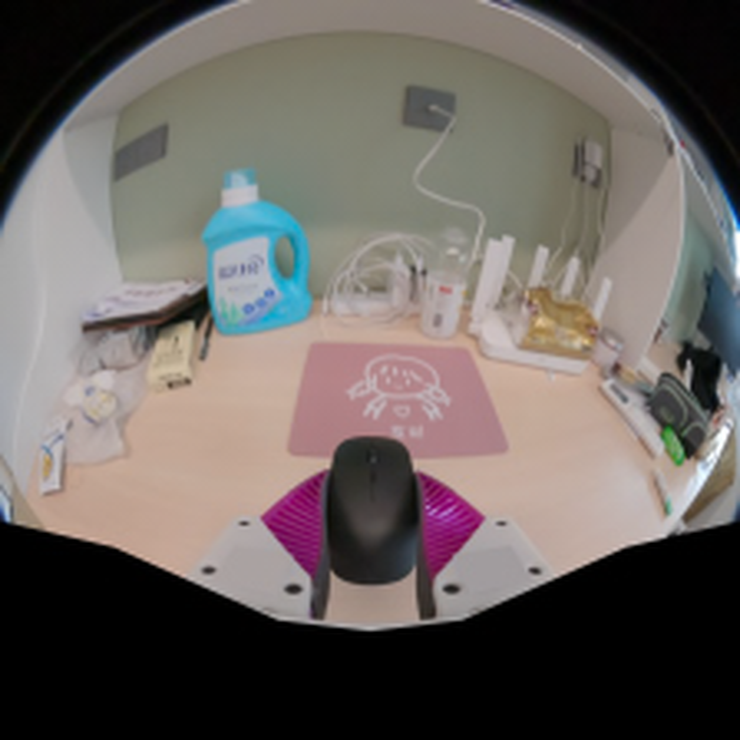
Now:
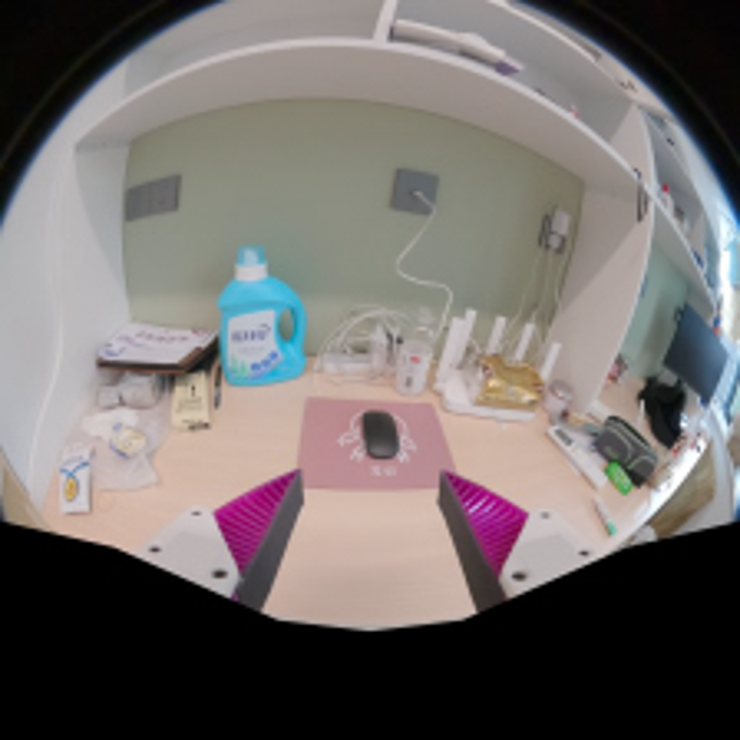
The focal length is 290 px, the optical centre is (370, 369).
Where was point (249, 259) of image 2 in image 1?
[237, 182]
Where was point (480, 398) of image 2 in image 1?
[527, 339]
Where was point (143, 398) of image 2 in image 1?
[124, 357]
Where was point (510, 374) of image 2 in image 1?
[559, 313]
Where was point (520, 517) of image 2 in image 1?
on the gripper
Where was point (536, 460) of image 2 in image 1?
[593, 420]
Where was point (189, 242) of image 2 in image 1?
[178, 186]
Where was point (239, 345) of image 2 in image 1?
[227, 283]
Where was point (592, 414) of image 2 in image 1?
[642, 372]
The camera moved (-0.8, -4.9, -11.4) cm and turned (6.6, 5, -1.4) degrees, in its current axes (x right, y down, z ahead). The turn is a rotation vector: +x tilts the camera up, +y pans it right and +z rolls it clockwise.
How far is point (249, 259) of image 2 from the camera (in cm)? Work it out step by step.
In image 1: (237, 182)
Lens distortion: too large to triangulate
Depth by eye ≈ 44.9 cm
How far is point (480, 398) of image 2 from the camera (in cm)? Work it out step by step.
In image 1: (527, 339)
Lens distortion: too large to triangulate
Depth by eye ≈ 54.6 cm
